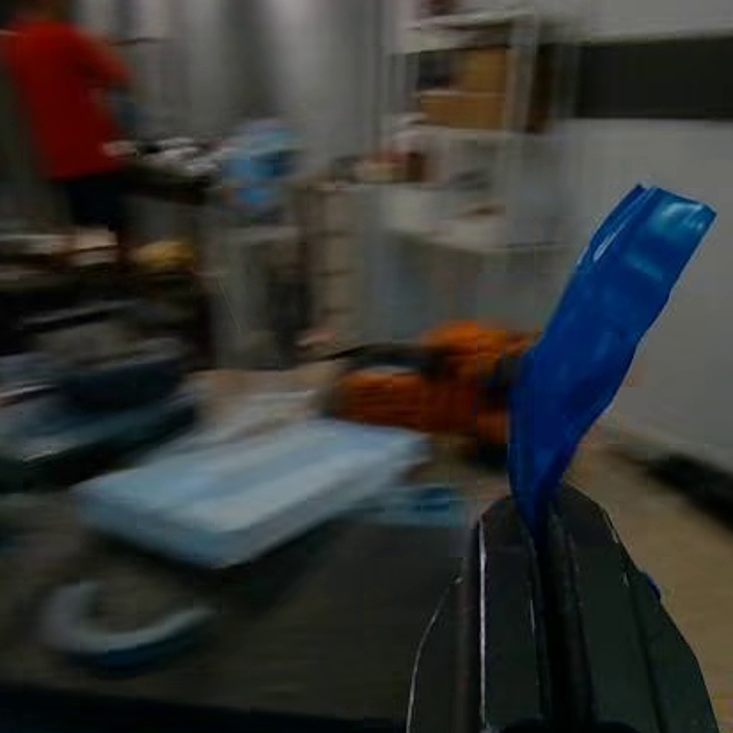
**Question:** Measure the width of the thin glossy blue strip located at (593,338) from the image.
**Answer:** 1 centimeter

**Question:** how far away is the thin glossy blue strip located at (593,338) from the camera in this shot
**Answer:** 9 centimeters

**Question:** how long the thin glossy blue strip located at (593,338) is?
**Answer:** 4 centimeters

